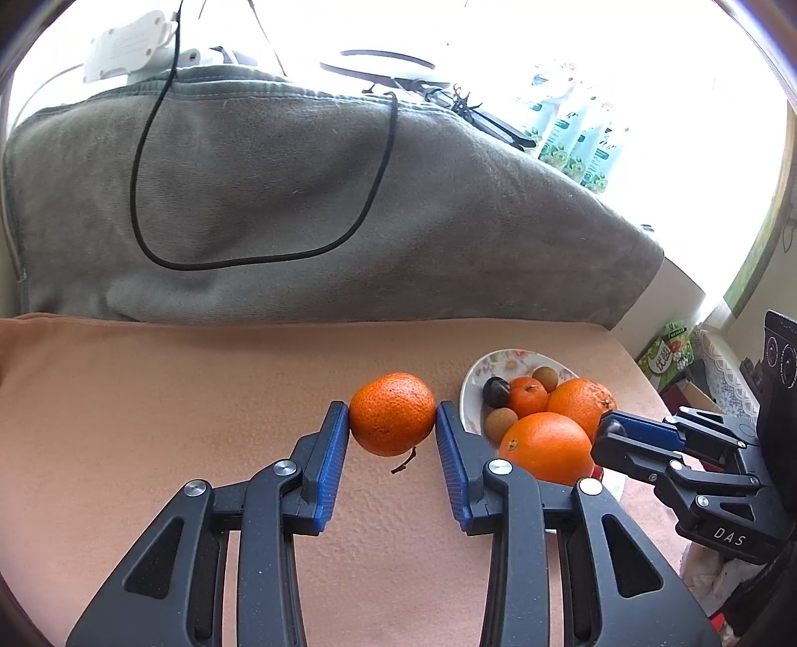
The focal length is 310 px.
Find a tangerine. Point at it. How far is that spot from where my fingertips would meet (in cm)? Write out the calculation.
Where the fingertips would meet: pixel (392, 410), depth ≈ 13.1 cm
Tangerine: pixel (392, 413), depth ≈ 11.1 cm
Forward = object depth - fingertip depth = 11.1 - 13.1 = -2.0 cm
Right of the fingertips ≈ 0.0 cm
Down from the fingertips ≈ -0.4 cm
Total distance = √(forward² + right² + down²) = √((-2.0)² + 0.0² + (-0.4)²) = 2.0 cm
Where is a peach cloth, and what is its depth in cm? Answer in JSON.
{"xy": [175, 398], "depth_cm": 17.4}
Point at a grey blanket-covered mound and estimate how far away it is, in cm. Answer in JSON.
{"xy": [299, 198], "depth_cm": 18.0}
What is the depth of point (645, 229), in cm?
35.7
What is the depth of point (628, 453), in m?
0.11
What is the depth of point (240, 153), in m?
0.14
